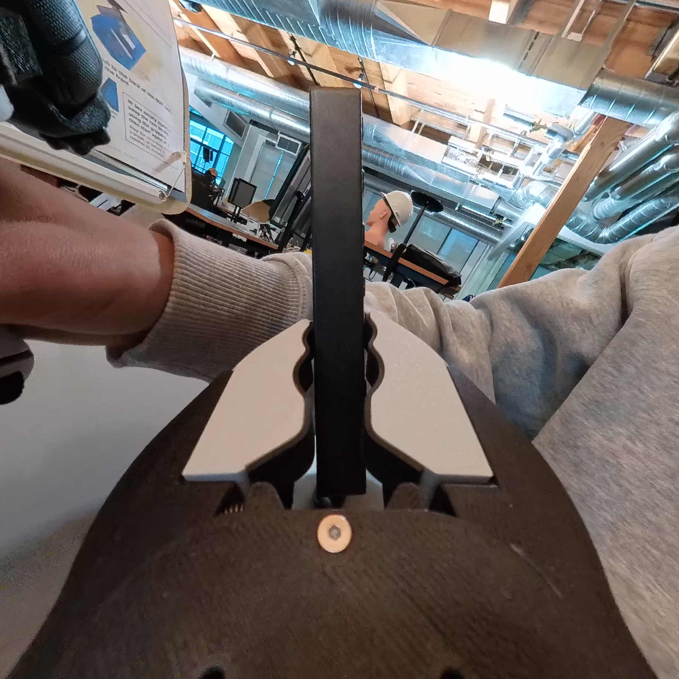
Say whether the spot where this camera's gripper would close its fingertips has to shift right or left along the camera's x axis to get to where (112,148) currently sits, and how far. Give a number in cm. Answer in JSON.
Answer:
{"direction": "left", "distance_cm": 26.2}

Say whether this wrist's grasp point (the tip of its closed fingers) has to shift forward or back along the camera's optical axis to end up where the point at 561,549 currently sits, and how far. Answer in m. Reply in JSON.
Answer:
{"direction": "back", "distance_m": 0.093}

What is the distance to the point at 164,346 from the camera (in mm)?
138

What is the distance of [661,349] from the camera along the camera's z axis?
0.196 metres

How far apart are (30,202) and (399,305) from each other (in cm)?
21.6

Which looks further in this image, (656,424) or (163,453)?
(656,424)

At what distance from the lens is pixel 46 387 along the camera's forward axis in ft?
0.669

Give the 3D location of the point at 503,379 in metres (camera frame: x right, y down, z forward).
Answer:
(0.157, 0.038, 0.273)

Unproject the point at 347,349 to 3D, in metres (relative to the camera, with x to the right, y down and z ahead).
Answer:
(0.003, 0.004, 0.116)

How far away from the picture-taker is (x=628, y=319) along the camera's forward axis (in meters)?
0.227

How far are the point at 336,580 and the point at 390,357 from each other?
0.066 meters

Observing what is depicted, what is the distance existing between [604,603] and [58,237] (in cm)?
16.2

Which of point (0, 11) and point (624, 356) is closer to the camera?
point (0, 11)

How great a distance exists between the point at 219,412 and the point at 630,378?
0.893 feet

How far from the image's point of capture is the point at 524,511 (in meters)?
0.057

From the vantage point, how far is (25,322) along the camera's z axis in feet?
0.310

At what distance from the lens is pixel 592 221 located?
3270 millimetres

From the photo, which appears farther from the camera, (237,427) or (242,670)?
(237,427)

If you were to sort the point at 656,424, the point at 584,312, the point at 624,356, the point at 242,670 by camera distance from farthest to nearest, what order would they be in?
1. the point at 584,312
2. the point at 624,356
3. the point at 656,424
4. the point at 242,670

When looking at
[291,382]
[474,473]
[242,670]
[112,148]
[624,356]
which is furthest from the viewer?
[112,148]

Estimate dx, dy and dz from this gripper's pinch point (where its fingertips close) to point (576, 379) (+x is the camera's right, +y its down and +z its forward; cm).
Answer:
(21.0, 4.4, 10.5)

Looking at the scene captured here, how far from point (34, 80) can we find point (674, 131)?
9.537 ft

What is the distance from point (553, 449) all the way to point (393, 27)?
322.7cm

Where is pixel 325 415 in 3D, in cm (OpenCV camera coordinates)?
(-0.6, 3.1, 11.8)

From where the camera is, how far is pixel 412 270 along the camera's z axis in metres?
1.773

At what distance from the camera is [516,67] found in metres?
2.014

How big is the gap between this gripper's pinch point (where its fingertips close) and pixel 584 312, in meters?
0.234
